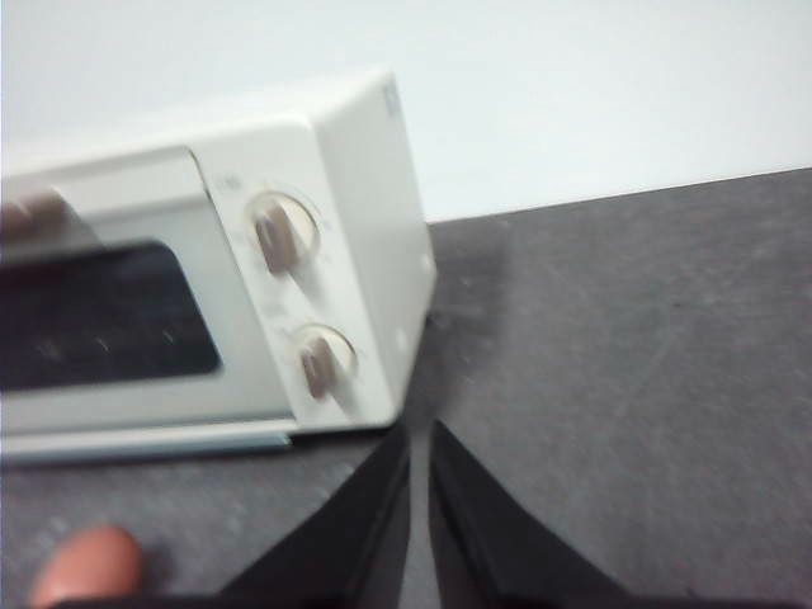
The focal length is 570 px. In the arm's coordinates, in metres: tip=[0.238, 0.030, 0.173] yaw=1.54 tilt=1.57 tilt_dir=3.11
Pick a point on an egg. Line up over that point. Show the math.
Egg: at (97, 563)
Going straight down, the gripper lands: below the image
Gap right in the image ≈ -0.189 m
Gap up in the image ≈ 0.112 m
Image right, in the arm's axes = (cos(yaw), sin(yaw)) = (cos(1.54), sin(1.54)) = (0.031, 1.000)
Image up, in the arm's axes = (-sin(yaw), cos(yaw)) = (-1.000, 0.031)
Move = gap right * image right + gap up * image up = -0.189 * (0.031, 1.000) + 0.112 * (-1.000, 0.031) = (-0.118, -0.186) m
Target = tip + move = (0.238, 0.030) + (-0.118, -0.186) = (0.120, -0.156) m
Length of the move = sqrt((-0.118)^2 + (-0.186)^2) = 0.220 m
Lined up to begin with (within 0.02 m)? 0.220 >= 0.02, so no
